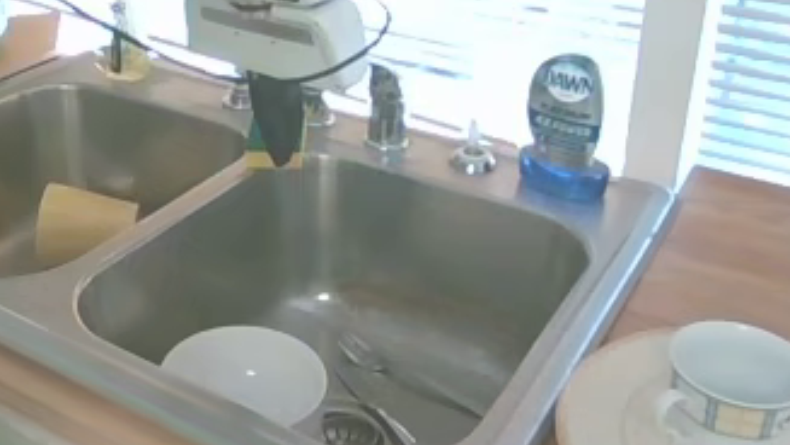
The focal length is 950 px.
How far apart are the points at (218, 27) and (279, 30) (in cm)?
7.8
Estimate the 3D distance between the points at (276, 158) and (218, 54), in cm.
11.1
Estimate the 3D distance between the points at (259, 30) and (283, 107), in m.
0.074
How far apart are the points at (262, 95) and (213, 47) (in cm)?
6.5
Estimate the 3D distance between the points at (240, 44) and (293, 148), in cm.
11.2
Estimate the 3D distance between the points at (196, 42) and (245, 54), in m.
0.067
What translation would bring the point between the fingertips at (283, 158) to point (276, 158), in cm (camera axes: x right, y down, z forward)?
-0.7, 0.0, -1.1
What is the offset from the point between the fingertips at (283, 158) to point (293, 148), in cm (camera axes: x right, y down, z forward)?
0.9, -0.9, -1.0
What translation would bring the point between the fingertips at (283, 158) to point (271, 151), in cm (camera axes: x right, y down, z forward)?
-1.1, -0.7, -1.0
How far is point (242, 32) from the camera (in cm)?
84.3
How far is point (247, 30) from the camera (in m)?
0.837
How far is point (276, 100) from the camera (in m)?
0.857
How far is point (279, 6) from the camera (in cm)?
78.1
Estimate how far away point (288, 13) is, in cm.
77.5
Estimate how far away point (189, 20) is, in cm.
89.2
